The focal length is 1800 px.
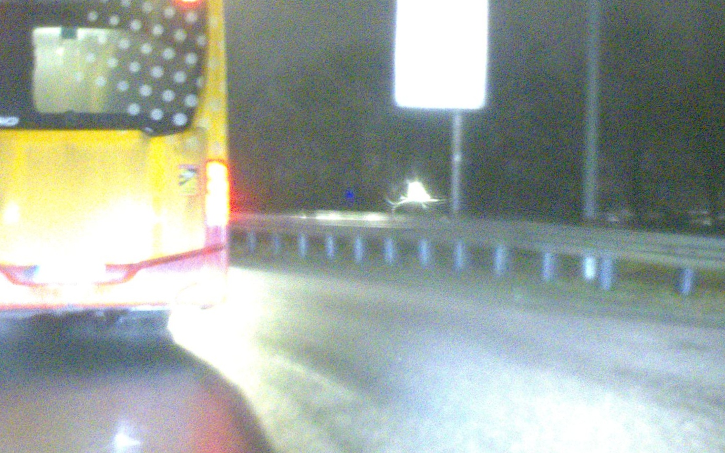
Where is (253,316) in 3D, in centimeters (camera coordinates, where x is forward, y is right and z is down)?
(1366, -83, 67)

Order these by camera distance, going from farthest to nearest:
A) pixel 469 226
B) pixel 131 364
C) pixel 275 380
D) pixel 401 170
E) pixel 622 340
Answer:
pixel 401 170 > pixel 469 226 > pixel 622 340 > pixel 131 364 > pixel 275 380

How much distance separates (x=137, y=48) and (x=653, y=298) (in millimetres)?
6741

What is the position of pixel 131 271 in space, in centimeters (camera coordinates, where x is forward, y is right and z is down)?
(1342, -173, 34)

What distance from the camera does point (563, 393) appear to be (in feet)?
39.4

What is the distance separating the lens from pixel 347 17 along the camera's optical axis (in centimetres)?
2539

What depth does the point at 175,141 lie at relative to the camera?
13.4 m

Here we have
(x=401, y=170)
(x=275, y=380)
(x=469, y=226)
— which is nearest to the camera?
(x=275, y=380)

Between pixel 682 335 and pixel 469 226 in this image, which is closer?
pixel 682 335

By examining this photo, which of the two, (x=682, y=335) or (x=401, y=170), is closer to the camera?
(x=682, y=335)

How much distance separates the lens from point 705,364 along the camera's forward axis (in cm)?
1360

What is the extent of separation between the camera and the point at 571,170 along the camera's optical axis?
84.0ft

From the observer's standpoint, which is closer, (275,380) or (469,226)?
(275,380)

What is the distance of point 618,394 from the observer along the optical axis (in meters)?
11.8

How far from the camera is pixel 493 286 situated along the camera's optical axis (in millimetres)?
20614

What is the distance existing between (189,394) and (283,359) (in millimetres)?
1000

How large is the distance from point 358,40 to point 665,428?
15.9 metres

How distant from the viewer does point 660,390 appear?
12.2 metres

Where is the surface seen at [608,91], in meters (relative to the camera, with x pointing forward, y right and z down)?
(22.21, 3.02, -1.65)

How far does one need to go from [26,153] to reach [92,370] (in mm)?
1668

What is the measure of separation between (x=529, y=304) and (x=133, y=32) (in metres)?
7.07

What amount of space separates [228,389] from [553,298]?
6290 mm

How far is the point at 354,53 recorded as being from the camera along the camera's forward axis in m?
25.4
